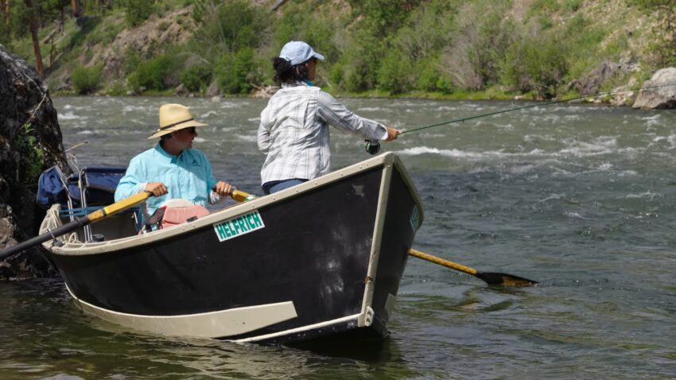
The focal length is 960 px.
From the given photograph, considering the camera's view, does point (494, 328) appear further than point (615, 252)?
No

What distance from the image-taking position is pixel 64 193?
882cm

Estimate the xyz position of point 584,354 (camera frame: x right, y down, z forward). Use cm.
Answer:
(173, 116, 677)

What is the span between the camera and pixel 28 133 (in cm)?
1019

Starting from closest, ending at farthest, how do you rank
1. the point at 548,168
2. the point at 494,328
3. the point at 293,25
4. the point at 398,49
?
the point at 494,328, the point at 548,168, the point at 398,49, the point at 293,25

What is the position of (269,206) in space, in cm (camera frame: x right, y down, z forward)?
(-43, 10, 610)

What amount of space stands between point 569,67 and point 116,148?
2601 centimetres

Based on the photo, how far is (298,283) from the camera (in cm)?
629

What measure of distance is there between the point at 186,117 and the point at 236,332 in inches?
63.5

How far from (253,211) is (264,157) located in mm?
15435

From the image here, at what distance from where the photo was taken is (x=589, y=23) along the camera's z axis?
160ft

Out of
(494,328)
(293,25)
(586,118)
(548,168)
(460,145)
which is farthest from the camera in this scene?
(293,25)

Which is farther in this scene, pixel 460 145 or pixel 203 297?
pixel 460 145

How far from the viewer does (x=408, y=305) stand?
8.52 metres

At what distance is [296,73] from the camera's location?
258 inches

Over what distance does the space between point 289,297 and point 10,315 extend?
2.91m

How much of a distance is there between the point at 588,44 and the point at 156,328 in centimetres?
4201

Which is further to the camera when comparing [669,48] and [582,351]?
[669,48]

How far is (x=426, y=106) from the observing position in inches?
1564

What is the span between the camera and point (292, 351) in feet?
21.5

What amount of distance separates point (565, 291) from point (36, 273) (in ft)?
16.7

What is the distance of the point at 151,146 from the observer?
2397 centimetres

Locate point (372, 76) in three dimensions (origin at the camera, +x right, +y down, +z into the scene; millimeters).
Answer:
(2069, -6779, 57719)
